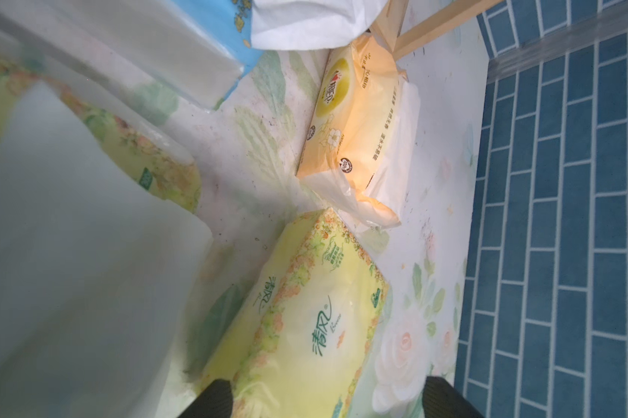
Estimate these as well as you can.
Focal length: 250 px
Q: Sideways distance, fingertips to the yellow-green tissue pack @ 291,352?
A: Left by 1.9 cm.
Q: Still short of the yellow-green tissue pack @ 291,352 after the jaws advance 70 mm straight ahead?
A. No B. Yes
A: A
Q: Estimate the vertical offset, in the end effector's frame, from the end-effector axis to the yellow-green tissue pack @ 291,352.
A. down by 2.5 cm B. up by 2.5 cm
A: A
